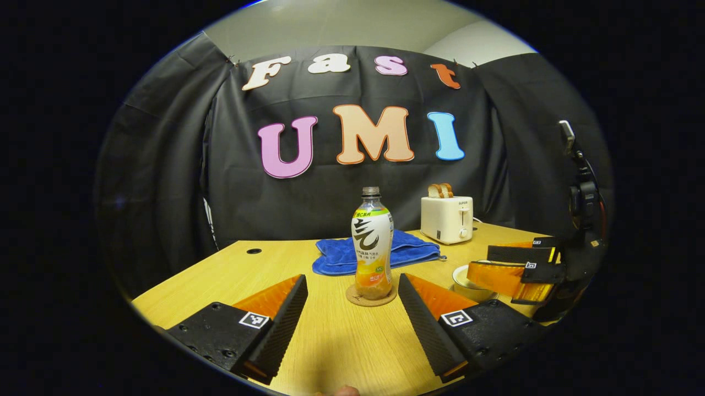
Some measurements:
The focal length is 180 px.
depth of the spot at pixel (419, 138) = 0.752 m.
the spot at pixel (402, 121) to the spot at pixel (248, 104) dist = 0.801 m.
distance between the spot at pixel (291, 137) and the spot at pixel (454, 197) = 0.743 m.
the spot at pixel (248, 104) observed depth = 0.673 m.
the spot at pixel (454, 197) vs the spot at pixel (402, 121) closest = The spot at pixel (454, 197).
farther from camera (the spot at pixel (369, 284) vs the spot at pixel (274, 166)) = The spot at pixel (274, 166).
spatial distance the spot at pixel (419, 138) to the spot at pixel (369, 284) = 0.761 m.
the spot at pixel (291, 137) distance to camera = 0.730 m.
